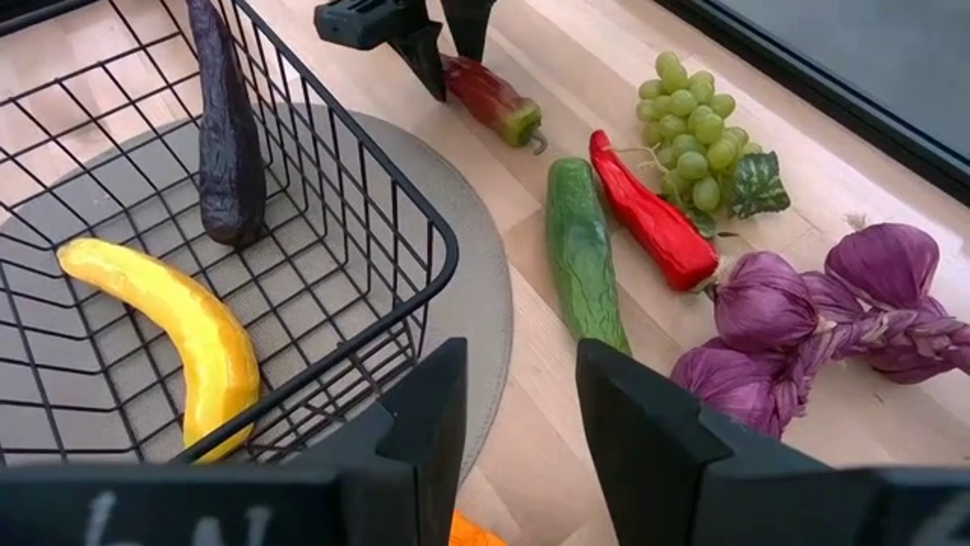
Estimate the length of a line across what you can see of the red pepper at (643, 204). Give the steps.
True size ≈ 12.3 cm
Endpoints: (591, 136), (702, 280)
Size in pixels = √((702 − 591)² + (280 − 136)²) = 182 px
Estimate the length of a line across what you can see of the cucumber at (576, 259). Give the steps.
True size ≈ 3.9 cm
Endpoints: (549, 264), (611, 253)
Size in pixels = √((611 − 549)² + (264 − 253)²) = 63 px
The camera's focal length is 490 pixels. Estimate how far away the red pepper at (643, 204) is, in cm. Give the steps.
Distance = focal length × true size ÷ size in pixels = 490 × 12.3 ÷ 182 = 33.1 cm
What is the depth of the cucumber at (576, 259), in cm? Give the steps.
Distance = focal length × true size ÷ size in pixels = 490 × 3.9 ÷ 63 = 30.3 cm
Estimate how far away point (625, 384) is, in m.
0.081
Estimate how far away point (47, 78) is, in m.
0.431
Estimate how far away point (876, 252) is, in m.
0.255
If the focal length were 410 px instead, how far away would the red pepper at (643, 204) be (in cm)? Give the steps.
Distance = focal length × true size ÷ size in pixels = 410 × 12.3 ÷ 182 = 27.7 cm
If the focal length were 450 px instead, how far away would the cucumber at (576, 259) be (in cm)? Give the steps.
Distance = focal length × true size ÷ size in pixels = 450 × 3.9 ÷ 63 = 27.9 cm
